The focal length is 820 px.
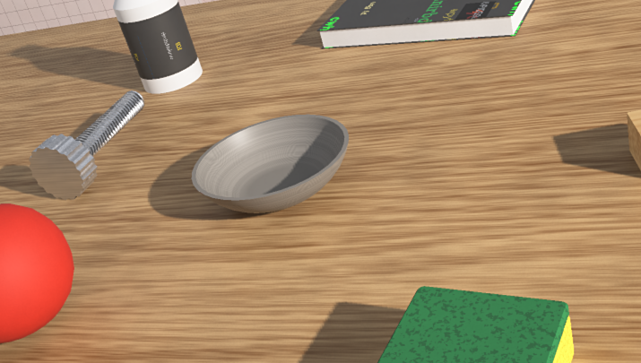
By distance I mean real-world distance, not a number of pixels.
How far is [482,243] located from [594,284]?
0.228 feet

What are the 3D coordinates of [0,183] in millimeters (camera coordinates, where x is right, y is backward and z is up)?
(-272, -690, -2)

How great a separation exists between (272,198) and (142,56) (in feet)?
1.04

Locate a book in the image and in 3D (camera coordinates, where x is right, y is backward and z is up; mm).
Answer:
[435,8], at (102, -731, 154)

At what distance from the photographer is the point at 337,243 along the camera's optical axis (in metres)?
0.49

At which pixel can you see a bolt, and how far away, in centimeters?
(74,159), 60.7 centimeters

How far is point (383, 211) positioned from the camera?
506 millimetres

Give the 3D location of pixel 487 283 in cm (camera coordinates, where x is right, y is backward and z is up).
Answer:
(8.6, -42.4, -5.3)

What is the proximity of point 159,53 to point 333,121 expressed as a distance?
25.9cm

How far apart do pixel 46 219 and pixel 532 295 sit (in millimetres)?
280

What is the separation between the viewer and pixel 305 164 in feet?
1.89

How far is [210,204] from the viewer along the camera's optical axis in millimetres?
568

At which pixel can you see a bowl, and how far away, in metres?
[272,163], 0.585 metres

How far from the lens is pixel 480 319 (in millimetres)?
359

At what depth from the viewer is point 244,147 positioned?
1.931 ft

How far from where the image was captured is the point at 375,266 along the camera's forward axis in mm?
460

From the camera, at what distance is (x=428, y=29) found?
0.71 m
